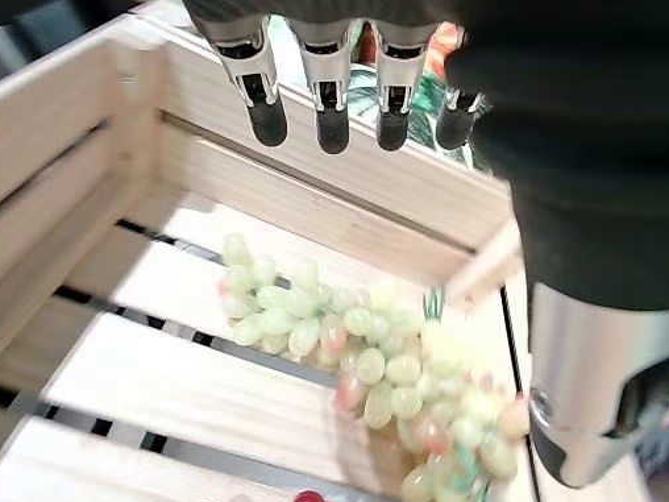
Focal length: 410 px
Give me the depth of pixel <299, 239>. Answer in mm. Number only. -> 417
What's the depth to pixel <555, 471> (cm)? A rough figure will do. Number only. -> 9
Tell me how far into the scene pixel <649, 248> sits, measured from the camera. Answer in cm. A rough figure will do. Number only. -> 5
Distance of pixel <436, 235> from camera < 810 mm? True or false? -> true
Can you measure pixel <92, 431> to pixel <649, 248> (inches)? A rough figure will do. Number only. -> 12
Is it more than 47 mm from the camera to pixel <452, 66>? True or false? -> true
